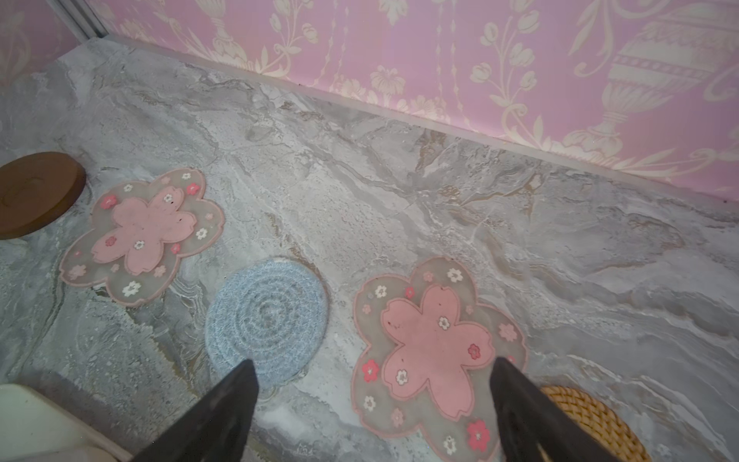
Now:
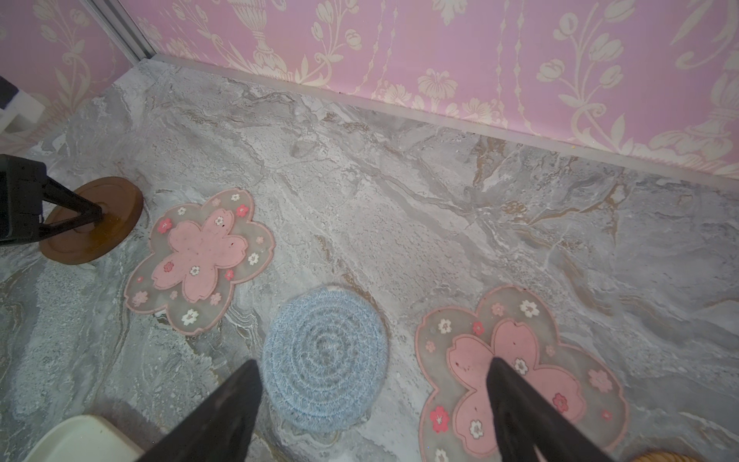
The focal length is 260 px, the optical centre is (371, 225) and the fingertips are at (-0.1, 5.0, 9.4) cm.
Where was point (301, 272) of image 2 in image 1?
[249, 246]
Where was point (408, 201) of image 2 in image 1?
[356, 184]
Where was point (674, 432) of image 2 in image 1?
[562, 370]
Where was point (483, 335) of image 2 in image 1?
[413, 298]
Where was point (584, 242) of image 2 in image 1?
[505, 221]
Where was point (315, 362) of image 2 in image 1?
[257, 326]
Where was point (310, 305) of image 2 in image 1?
[255, 275]
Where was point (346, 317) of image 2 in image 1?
[290, 285]
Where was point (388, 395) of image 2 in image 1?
[326, 353]
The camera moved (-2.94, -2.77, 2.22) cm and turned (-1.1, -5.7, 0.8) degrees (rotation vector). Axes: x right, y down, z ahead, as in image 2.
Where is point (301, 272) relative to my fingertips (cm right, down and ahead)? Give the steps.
In image 1: (249, 246)
Lens distortion: small
Without the rotation = (249, 246) rotated by (1.1, 5.7, -0.8) degrees = (280, 242)
Disparity in y = 242 - 272 = -30 px
Pixels from centre = 242 - 225 = 17 px
Depth = (focal length * move down - pixels from centre * move ahead) / disparity = (260 * (-2.77) - 17 * 2.22) / (-30) = (-720.2 - 37.74) / (-30) = -757.94 / (-30) = 25.3 cm
Right of the camera ~ -6.8 cm
Down from the camera ~ 4.3 cm
From the fingertips = (right, down, depth) - fingertips = (-6.8, 4.3, 25.3) - (-0.1, 5.0, 9.4) = (-6.7, -0.7, 15.9) cm
Would the fingertips close on that exact spot? no
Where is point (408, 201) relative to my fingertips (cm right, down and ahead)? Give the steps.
In image 1: (356, 184)
Lens distortion: small
Without the rotation = (356, 184) rotated by (1.1, 5.7, -0.8) degrees = (381, 179)
Disparity in x = 381 - 408 = -27 px
Pixels from centre = 381 - 371 = 10 px
Depth = (focal length * move right - pixels from centre * move ahead) / disparity = (260 * (-2.94) - 10 * 2.22) / (-27) = (-764.4 - 22.2) / (-27) = -786.6 / (-27) = 29.1 cm
Right of the camera ~ 4.1 cm
Down from the camera ~ -2.5 cm
From the fingertips = (right, down, depth) - fingertips = (4.1, -2.5, 29.1) - (-0.1, 5.0, 9.4) = (4.2, -7.5, 19.7) cm
Would the fingertips close on that exact spot? no
